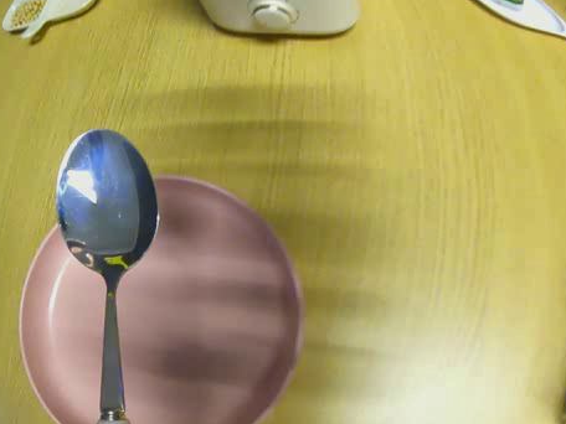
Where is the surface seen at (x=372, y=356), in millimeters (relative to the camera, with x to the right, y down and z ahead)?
(60, 94, 232)

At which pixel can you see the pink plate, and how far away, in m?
(231, 327), 0.245 m

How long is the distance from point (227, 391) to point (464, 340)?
0.16 metres

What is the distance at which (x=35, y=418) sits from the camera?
0.24m

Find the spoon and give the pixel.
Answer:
(109, 327)

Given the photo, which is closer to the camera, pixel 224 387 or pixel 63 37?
pixel 224 387

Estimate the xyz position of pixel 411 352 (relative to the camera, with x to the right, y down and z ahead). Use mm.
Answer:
(85, 89, 229)

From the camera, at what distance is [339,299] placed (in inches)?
9.74

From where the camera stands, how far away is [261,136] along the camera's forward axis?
292 mm

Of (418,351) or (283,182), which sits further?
(283,182)

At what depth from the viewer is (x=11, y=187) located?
1.068 ft

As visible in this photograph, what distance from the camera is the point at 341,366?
0.23 metres

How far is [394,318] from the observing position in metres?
0.24

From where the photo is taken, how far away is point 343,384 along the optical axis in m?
0.23

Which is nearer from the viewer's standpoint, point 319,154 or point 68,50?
point 319,154

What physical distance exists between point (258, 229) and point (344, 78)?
0.503 feet

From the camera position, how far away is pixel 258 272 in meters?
0.25

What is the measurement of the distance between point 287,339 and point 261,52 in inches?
9.90

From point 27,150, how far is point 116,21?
193mm
